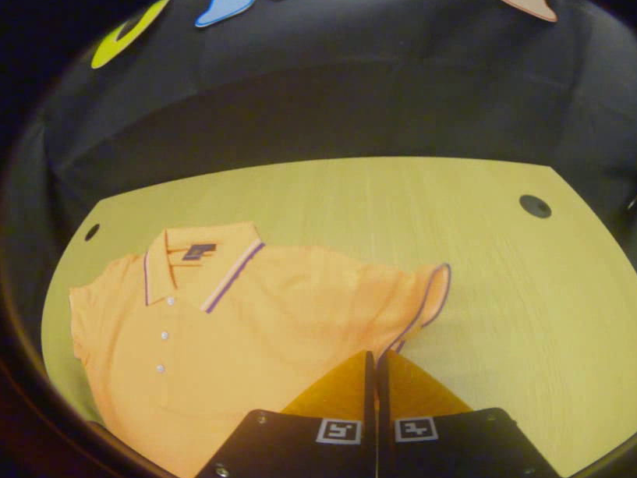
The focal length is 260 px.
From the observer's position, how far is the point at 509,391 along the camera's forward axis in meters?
0.120

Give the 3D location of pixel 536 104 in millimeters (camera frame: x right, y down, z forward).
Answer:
(364, -287, 253)

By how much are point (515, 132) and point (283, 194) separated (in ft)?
1.423

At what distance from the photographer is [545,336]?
141 mm

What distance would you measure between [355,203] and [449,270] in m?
0.161

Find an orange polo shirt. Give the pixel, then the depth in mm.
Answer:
[249,325], 219 mm

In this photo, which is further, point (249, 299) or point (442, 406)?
point (249, 299)

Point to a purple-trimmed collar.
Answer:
(202,259)

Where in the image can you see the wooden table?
(545, 317)

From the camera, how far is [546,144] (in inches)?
11.94

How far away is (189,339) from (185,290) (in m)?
0.069

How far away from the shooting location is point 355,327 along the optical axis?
0.201 m

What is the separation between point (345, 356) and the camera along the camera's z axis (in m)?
0.183

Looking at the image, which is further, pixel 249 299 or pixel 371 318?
pixel 249 299

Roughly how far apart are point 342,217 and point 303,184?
0.371 feet

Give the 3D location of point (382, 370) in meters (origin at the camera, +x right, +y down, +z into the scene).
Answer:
(0.030, 0.078, 0.112)

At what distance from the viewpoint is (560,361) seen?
11.6cm

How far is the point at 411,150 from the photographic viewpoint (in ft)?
1.315

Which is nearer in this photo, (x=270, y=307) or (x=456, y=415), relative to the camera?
(x=456, y=415)

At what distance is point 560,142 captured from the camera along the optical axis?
0.283 meters
